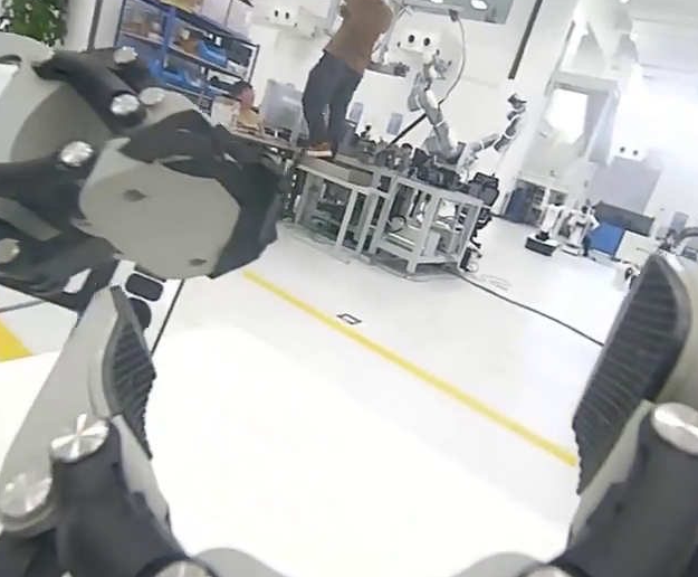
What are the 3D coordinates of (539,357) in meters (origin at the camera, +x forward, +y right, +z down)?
(3.358, 1.302, 0.450)

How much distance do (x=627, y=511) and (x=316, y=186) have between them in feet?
14.86

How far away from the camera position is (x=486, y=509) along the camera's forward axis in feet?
1.80

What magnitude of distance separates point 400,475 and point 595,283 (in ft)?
19.39

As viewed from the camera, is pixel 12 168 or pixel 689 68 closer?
pixel 12 168

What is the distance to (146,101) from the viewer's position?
0.494 ft

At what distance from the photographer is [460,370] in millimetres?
2732

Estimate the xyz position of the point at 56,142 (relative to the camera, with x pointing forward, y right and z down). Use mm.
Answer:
(156, -91, -46)

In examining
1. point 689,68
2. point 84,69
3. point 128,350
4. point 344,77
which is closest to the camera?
point 128,350

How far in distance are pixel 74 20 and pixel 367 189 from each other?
2.83m

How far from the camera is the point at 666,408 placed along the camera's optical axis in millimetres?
75

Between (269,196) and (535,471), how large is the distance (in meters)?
2.17

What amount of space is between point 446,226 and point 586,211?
2736 mm

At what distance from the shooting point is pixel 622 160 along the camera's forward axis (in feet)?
19.82

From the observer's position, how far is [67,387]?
9.0 cm

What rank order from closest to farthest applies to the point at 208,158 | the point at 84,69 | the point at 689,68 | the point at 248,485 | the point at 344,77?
1. the point at 208,158
2. the point at 84,69
3. the point at 248,485
4. the point at 344,77
5. the point at 689,68

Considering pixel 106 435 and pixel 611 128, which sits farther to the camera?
pixel 611 128

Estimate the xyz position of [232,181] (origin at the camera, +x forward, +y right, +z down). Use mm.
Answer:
(137, -32, -30)

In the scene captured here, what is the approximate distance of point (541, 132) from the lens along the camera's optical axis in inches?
242.65

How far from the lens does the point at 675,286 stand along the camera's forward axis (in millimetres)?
83

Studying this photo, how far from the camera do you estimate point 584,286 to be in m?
5.55

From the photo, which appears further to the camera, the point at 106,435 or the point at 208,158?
the point at 208,158

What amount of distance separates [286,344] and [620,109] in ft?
19.13
